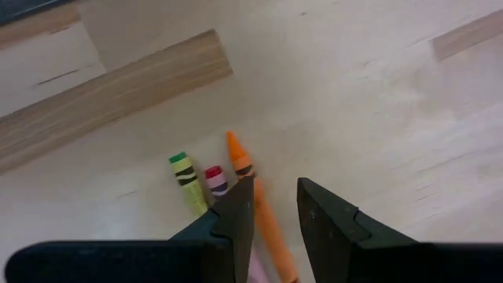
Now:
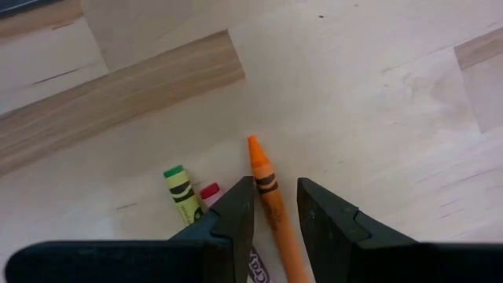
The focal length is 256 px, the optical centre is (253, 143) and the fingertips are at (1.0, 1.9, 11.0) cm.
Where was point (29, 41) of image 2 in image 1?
[30, 45]
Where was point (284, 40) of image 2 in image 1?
[269, 37]
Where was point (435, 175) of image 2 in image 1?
[412, 161]
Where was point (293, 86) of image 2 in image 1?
[278, 81]
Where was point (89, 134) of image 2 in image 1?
[91, 128]
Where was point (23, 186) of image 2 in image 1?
[33, 179]
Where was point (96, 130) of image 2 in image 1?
[98, 125]
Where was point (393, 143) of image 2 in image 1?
[372, 132]
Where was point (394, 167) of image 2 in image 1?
[372, 154]
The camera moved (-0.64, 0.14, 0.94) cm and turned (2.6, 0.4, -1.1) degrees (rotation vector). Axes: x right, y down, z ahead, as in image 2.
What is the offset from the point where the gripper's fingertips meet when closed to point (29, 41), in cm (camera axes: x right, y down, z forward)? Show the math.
In image 1: (30, 45)
Lens distortion: small
With the camera's turn undone = (30, 45) rotated by (-2.6, -0.4, 1.1) degrees = (32, 53)
Shift in y = 53 - 41 = 12 px
Pixels from centre = 53 - 143 = -90 px
Depth = (focal length × move down - pixels from centre × move ahead) / shift = (256 × 0.14 - (-90) × 0.94) / 12 = (35.84 - (-84.6)) / 12 = 120.44 / 12 = 10.0 cm
Right of the camera ≈ -8.9 cm
Down from the camera ≈ -4.1 cm
From the fingertips = (right, down, depth) - fingertips = (-8.9, -4.1, 10.0) - (1.0, 1.9, 11.0) = (-9.9, -6.0, -1.0) cm
Between the fingers? no
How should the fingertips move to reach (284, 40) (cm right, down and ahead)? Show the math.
In image 1: (269, 37)
Lens distortion: small
With the camera's turn undone = (269, 37) rotated by (-2.6, -0.4, 1.1) degrees = (269, 51)
Shift in x = 269 - 284 = -15 px
Pixels from centre = 269 - 253 = 16 px
Depth = (focal length × move right - pixels from centre × move ahead) / shift = (256 × (-0.64) - 16 × 0.94) / (-15) = (-163.84 - 15.04) / (-15) = -178.88 / (-15) = 11.9 cm
Right of the camera = (x - centre x) × depth / focal length = (284 - 253) × 11.9 / 256 = 1.4 cm
Down from the camera = (y - centre y) × depth / focal length = (40 - 143) × 11.9 / 256 = -4.8 cm
From the fingertips = (right, down, depth) - fingertips = (1.4, -4.8, 11.9) - (1.0, 1.9, 11.0) = (0.4, -6.7, 0.9) cm
Between the fingers? no
